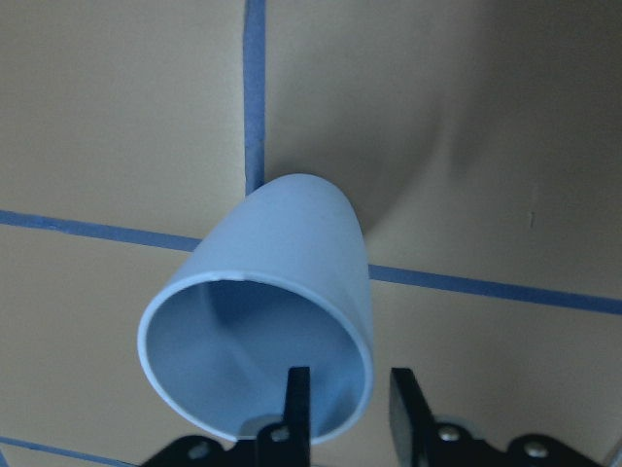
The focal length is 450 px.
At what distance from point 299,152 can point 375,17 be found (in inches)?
2.68

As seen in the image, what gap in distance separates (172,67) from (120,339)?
0.624 ft

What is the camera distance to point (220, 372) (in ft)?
0.59

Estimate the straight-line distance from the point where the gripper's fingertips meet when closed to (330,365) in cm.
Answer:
2.1

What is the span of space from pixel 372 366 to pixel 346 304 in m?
0.02

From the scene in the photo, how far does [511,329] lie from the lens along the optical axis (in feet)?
0.84

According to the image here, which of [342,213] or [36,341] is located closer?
[342,213]

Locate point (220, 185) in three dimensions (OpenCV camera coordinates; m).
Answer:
(-0.049, -0.026, 0.236)

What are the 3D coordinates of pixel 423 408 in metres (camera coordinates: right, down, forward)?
(0.031, 0.049, 0.128)

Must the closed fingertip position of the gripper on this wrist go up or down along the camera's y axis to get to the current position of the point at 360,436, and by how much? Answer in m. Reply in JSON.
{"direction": "down", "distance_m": 0.087}

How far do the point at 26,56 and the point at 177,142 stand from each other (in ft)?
0.26

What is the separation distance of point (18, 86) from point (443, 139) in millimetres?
209

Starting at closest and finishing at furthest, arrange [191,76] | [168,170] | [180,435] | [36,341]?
[191,76] < [168,170] < [36,341] < [180,435]

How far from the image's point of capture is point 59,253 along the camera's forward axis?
0.28m

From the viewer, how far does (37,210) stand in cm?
26.2

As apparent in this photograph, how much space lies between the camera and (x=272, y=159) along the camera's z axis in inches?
8.82

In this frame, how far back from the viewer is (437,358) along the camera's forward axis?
275mm

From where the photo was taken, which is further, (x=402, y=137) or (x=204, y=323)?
(x=402, y=137)

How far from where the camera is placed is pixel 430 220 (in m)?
0.23

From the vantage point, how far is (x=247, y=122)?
8.51 inches

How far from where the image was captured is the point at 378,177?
221mm

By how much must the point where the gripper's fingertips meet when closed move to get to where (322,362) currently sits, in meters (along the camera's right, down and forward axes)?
(-0.009, -0.006, 0.023)

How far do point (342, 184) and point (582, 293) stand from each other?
0.14 meters

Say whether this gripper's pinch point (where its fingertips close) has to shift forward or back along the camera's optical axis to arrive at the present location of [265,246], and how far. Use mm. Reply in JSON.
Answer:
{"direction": "back", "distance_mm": 19}

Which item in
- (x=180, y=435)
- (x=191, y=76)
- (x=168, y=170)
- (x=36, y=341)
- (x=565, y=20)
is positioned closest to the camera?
(x=565, y=20)

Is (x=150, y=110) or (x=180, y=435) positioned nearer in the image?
(x=150, y=110)

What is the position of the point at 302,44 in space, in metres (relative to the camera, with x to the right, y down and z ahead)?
(-0.005, -0.082, 0.195)
